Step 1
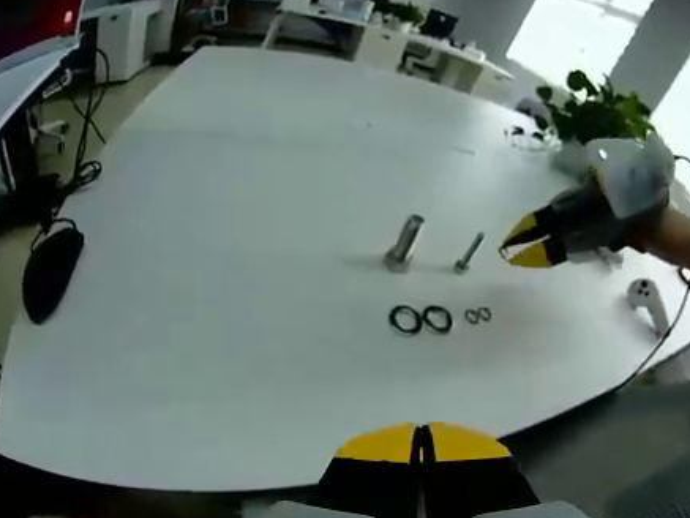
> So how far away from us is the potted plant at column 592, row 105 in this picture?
~712 millimeters
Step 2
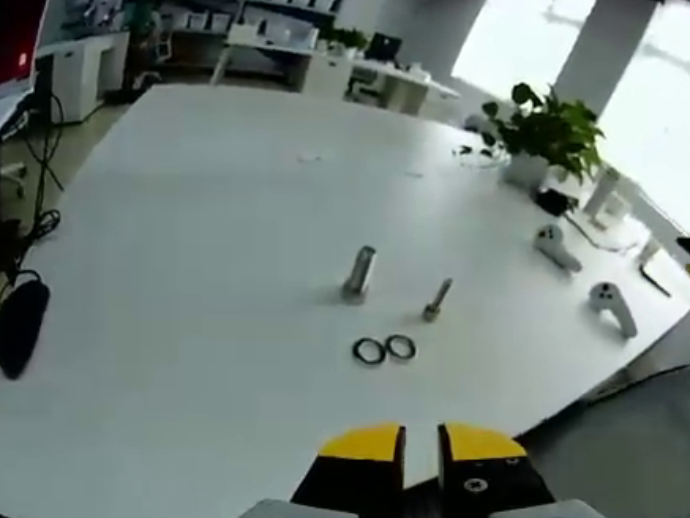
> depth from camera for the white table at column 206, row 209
~449 millimeters
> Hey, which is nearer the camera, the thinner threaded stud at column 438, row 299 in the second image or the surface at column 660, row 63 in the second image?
the thinner threaded stud at column 438, row 299 in the second image
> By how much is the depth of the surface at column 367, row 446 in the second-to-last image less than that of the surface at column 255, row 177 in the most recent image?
456 millimeters
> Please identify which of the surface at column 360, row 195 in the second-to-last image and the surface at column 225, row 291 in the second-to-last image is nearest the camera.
the surface at column 225, row 291 in the second-to-last image
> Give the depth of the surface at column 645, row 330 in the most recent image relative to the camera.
~495 millimeters
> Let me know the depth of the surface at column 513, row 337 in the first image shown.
~341 millimeters
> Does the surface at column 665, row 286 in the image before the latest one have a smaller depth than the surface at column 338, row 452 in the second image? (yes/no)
no
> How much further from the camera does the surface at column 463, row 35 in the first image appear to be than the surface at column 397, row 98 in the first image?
~3510 millimeters
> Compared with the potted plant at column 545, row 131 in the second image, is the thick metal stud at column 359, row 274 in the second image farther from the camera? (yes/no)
no
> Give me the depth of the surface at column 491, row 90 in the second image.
~3211 millimeters
